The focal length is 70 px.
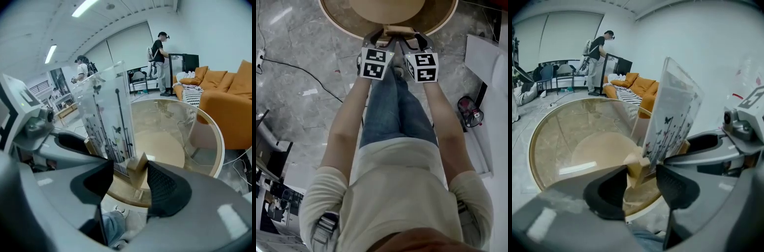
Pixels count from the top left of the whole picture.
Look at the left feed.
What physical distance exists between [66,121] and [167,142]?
9.587 feet

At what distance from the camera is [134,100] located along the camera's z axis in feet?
6.532

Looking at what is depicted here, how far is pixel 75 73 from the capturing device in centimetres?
328.3

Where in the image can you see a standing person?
(159, 56)

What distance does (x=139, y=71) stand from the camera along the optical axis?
2.207 metres

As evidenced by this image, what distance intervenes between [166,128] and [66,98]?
568.0 cm

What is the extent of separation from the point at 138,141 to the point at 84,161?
1.676 ft

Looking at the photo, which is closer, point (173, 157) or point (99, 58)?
point (173, 157)

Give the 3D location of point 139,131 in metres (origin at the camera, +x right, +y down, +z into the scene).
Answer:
(0.113, 0.049, 0.632)

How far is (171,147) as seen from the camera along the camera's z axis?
17.19 inches

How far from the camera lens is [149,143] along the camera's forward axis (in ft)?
1.703

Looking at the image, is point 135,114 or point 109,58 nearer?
point 135,114

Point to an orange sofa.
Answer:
(238, 98)

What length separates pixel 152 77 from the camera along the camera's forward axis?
87.77 inches

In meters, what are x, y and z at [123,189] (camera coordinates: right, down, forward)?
(-0.023, 0.485, 0.471)

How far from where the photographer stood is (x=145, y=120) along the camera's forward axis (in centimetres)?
58.2

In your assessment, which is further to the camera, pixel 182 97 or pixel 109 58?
pixel 109 58

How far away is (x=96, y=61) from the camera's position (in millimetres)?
2673

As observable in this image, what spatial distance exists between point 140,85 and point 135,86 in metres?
0.234
